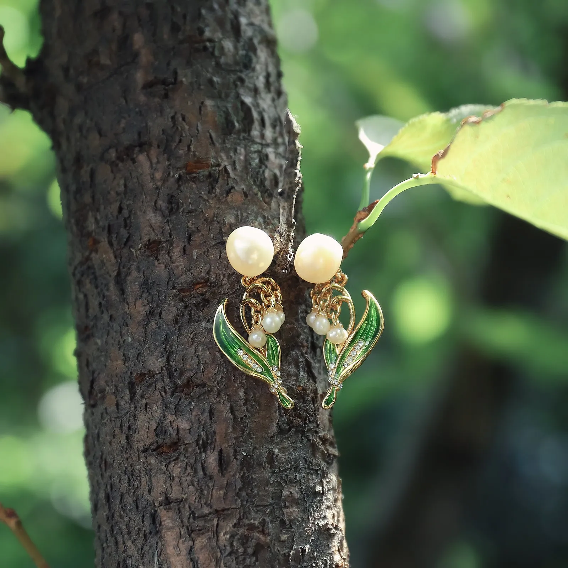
- range to the earring located at [261, 310]: 19.5 centimeters.
- depth to the spot at pixel [517, 136]: 18.7 centimeters.
- true distance the spot at pixel [211, 133] to the earring located at [261, 310]: 4.2 centimeters.
- range to the spot at pixel [153, 121]: 20.0 centimeters.
- measured distance the spot at pixel [153, 121] to the spot at pixel [517, 136]: 8.1 centimeters.
- viewer distance to the spot at pixel [234, 450]: 18.4 centimeters.
- the spot at pixel [211, 133] distance to camera: 19.9 centimeters.
